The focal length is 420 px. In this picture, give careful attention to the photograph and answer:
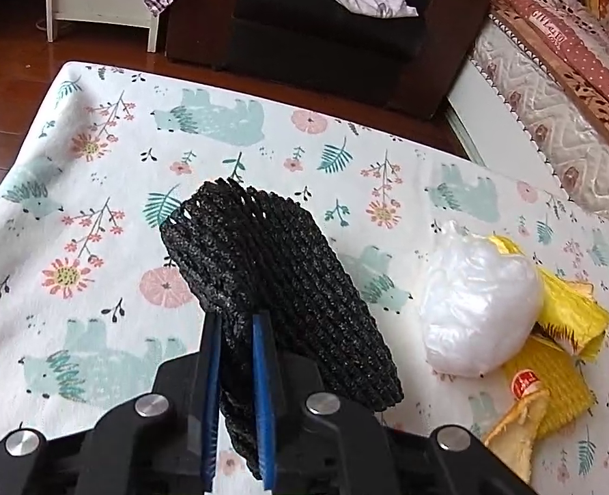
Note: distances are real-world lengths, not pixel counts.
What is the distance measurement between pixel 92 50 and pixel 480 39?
1.24 metres

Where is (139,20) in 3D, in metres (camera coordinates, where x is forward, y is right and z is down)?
(1.088, -0.490, -0.703)

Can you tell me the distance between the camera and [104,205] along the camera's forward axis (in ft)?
0.61

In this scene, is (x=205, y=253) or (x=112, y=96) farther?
(x=112, y=96)

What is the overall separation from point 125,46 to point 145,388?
52.59 inches

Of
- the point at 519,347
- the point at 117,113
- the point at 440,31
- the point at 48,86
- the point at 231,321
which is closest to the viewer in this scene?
the point at 231,321

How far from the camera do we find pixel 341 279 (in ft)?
0.50

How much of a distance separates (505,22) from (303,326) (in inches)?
49.40

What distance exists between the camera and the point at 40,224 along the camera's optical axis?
166mm

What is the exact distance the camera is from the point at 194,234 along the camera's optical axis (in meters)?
0.14

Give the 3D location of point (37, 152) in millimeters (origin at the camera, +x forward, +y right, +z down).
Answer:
(184, -138, -49)

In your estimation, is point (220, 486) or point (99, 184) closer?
point (220, 486)

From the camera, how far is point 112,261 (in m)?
0.17

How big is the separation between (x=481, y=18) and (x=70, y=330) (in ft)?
4.36

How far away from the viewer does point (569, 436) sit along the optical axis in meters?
0.19

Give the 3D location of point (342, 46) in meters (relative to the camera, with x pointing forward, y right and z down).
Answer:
(1.117, 0.125, -0.575)

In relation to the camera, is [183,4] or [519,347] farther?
[183,4]

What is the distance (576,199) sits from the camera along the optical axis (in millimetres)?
779

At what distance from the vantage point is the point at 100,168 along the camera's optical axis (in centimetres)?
19.9

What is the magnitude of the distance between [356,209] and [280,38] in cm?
102.3

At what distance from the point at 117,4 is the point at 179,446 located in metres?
1.35

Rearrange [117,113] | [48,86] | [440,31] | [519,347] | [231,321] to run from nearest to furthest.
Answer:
[231,321] < [519,347] < [117,113] < [48,86] < [440,31]

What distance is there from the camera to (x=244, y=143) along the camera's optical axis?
241mm
